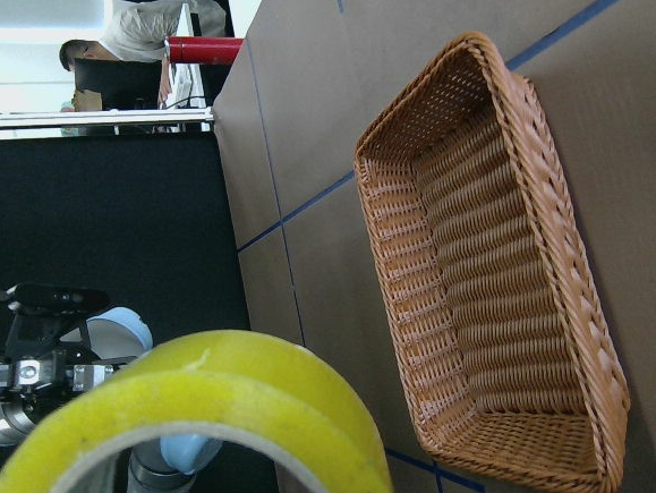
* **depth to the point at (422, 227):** 22.5 in
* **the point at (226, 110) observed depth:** 52.4 in
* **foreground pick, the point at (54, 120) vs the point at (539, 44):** The point at (539, 44)
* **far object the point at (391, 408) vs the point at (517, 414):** The point at (391, 408)
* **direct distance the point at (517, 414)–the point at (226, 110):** 42.4 in
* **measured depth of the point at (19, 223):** 49.3 in
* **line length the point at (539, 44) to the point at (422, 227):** 8.6 in
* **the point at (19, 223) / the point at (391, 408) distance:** 40.1 in
